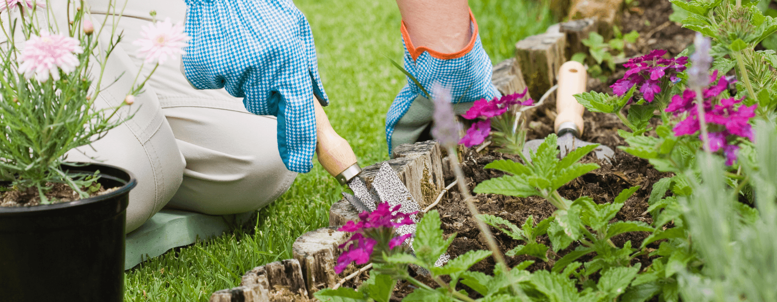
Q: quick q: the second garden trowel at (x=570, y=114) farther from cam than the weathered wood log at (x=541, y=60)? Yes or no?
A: No
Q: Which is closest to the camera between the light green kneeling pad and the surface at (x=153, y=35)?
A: The surface at (x=153, y=35) is nearer.
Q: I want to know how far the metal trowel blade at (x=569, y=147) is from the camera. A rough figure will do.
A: 910 mm or so.
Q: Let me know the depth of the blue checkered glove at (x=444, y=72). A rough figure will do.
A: Depth: 799 mm.
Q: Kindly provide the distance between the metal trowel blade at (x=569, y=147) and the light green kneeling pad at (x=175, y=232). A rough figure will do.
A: roughly 445 mm
